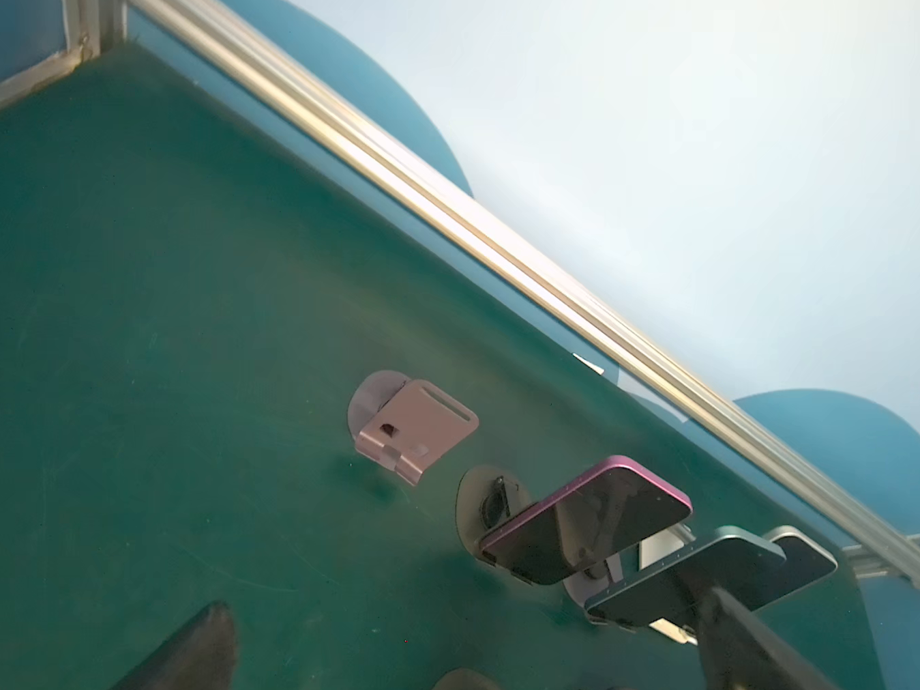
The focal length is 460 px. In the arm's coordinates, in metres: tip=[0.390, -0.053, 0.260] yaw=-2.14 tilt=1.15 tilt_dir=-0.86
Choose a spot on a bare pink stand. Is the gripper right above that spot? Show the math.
Bare pink stand: pixel (417, 430)
Spot straight below the gripper: (229, 671)
Offset right in the picture ≈ 0.080 m
Offset up in the picture ≈ 0.134 m
Picture right, in the arm's axes = (cos(yaw), sin(yaw)) = (cos(-2.14), sin(-2.14)) = (-0.539, -0.842)
Picture up, in the arm's axes = (-sin(yaw), cos(yaw)) = (0.842, -0.539)
Move = offset right · picture right + offset up · picture up = 0.080 · (-0.539, -0.842) + 0.134 · (0.842, -0.539) = (0.070, -0.140) m
Target = tip + move = (0.390, -0.053) + (0.070, -0.140) = (0.460, -0.193) m
Length of the move = √(0.070² + (-0.140)²) = 0.157 m
Lined up (within 0.02 m)? 0.157 ≥ 0.02, so no
